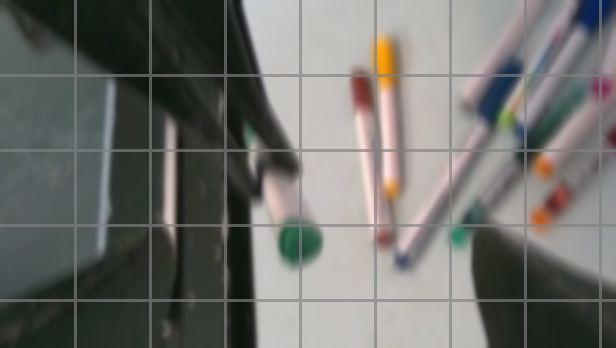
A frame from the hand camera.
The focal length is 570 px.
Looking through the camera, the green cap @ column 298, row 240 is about 15.1 cm away.
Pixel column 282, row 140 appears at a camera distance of 19.1 cm.
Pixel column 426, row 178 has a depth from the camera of 35.0 cm.
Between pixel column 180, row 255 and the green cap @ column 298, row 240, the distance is 29.5 cm.
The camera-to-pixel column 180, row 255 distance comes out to 42.7 cm.
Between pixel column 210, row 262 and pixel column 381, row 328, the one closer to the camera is pixel column 381, row 328.
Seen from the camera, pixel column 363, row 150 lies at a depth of 36.6 cm.
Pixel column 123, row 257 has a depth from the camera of 11.8 cm.
